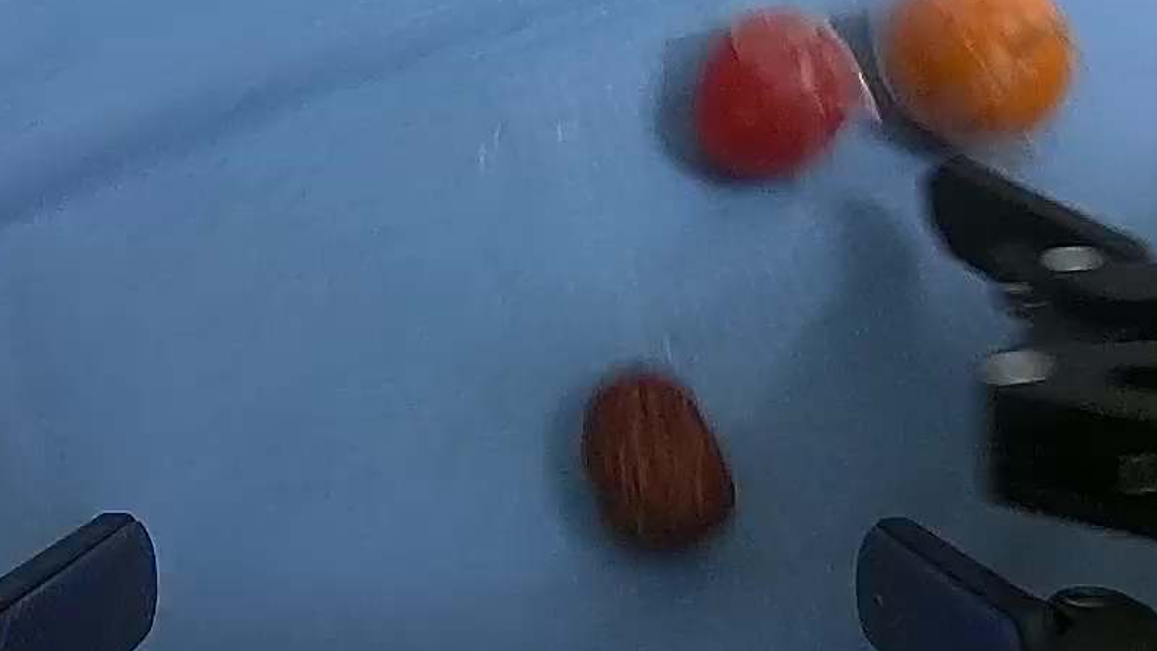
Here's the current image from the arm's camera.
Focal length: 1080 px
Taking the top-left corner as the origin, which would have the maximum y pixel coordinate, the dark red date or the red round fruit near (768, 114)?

the dark red date

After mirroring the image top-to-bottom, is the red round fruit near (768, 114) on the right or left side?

right

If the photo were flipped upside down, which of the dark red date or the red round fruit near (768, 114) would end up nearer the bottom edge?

the red round fruit

